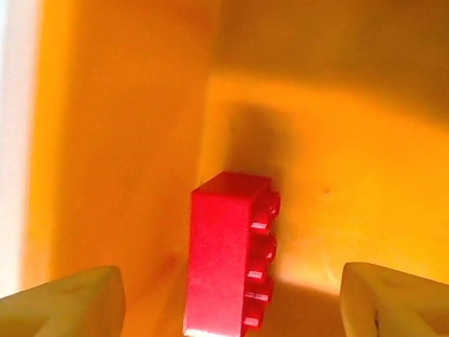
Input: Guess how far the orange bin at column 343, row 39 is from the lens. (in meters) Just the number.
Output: 0.140
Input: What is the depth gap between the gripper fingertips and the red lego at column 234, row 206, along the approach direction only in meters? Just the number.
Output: 0.032
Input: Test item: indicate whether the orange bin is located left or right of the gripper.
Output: right
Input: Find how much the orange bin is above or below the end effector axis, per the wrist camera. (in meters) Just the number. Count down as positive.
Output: -0.040
